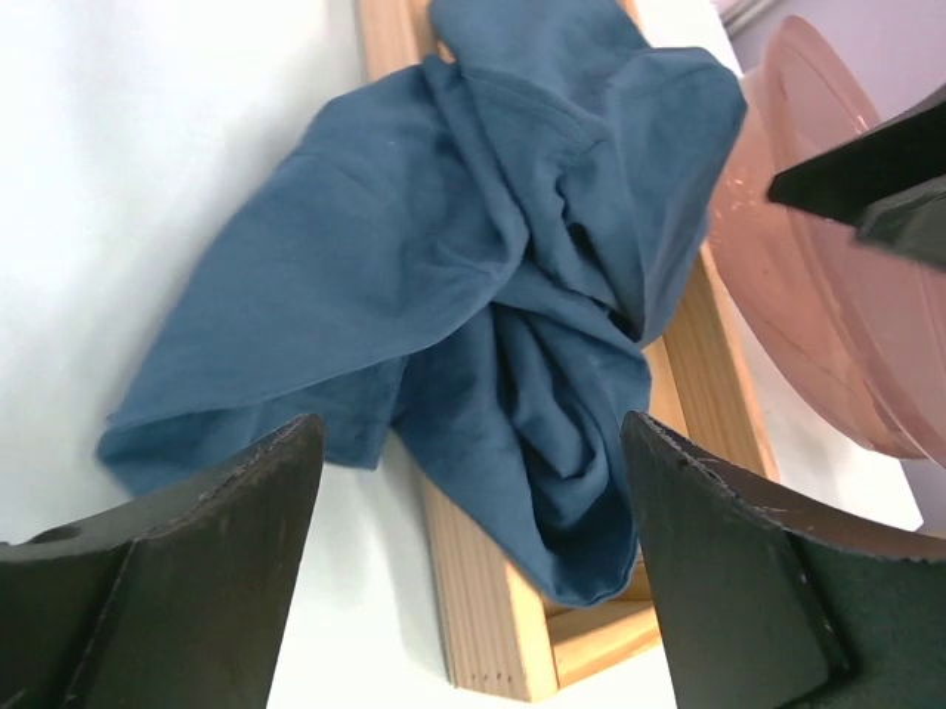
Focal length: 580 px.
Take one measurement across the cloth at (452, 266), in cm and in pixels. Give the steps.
Actual size ≈ 19.6 cm
Edges: (238, 211), (666, 322)
Apparent size = √((666 - 238)² + (322 - 211)²) = 442 px
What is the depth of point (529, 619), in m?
0.228
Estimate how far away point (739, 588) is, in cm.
8.5
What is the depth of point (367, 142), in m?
0.231
